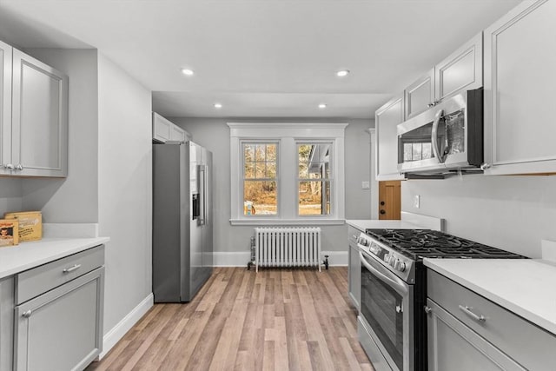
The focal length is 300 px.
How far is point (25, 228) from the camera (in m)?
2.068
